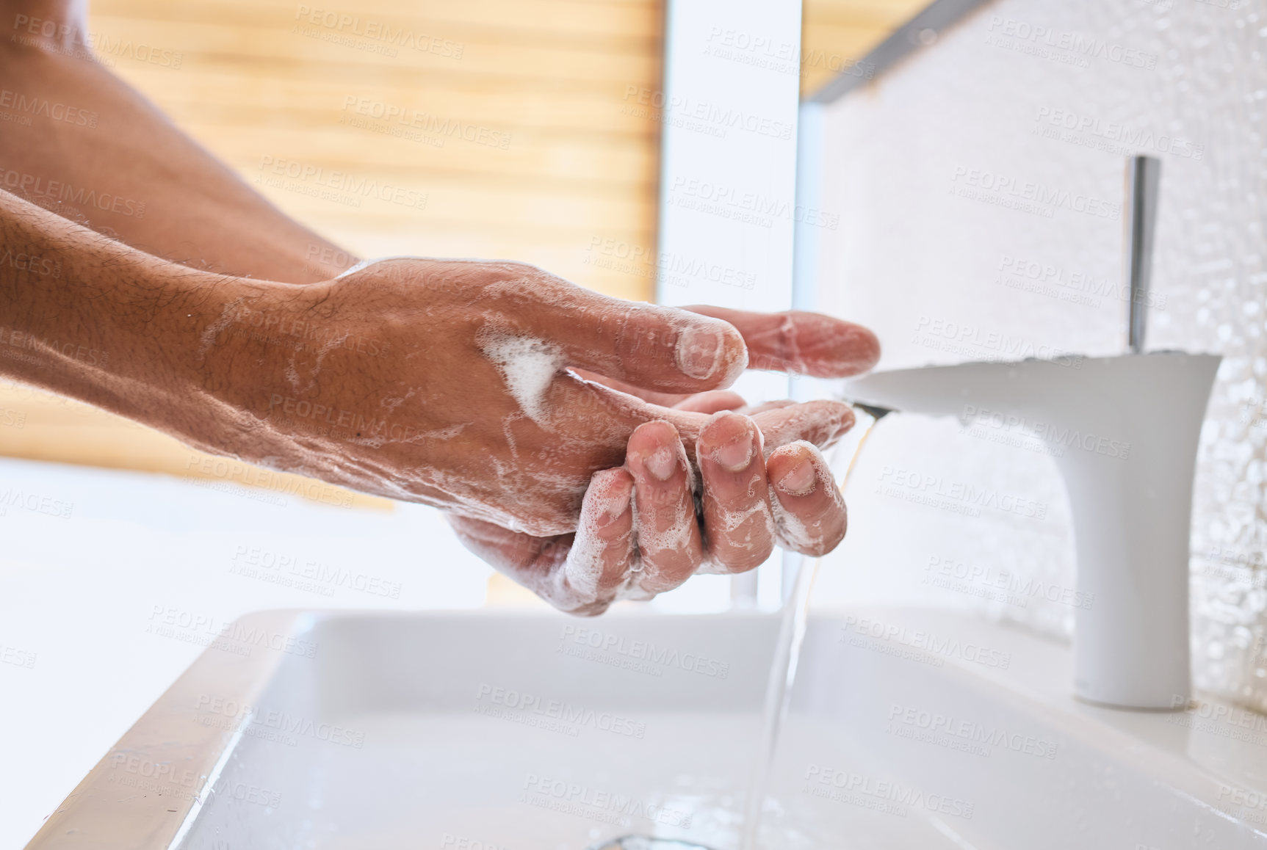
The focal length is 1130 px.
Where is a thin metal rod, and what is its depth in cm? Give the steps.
Pixel: (1141, 240)
Endpoints: (1135, 351), (1143, 156)
Size in the image = sqrt((1143 - 1135)^2 + (351 - 156)^2) = 195 px
Physical size: about 7.0 cm
Distance from the camera = focal length * physical size / size in the image = 1130 * 7.0 / 195 = 40.6 cm
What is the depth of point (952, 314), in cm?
61.1
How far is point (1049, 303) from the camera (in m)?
0.534
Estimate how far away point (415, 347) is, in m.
0.325
